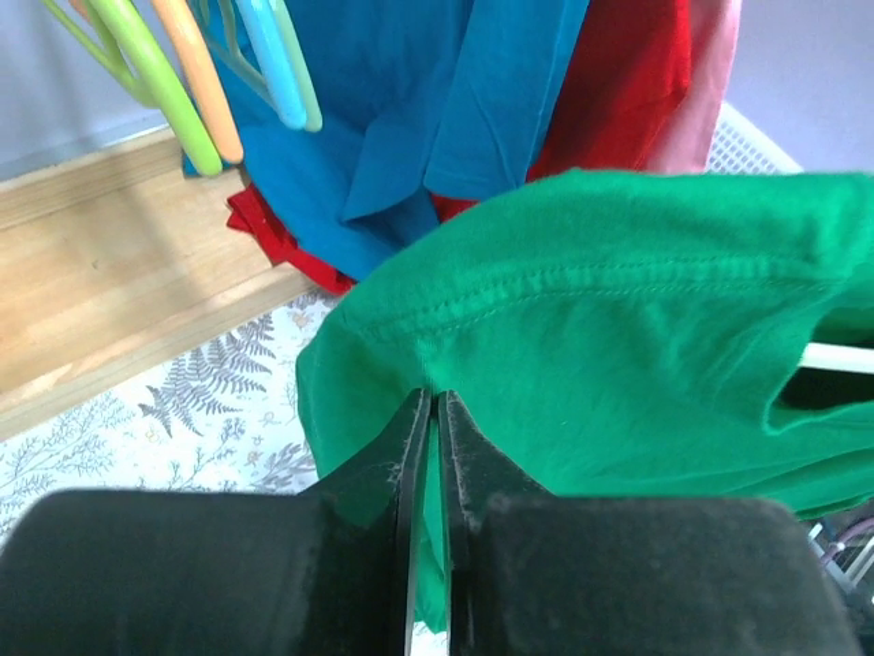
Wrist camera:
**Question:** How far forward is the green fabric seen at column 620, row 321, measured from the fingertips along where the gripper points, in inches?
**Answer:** 0.7 inches

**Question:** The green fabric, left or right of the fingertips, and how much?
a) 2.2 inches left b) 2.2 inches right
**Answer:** b) 2.2 inches right

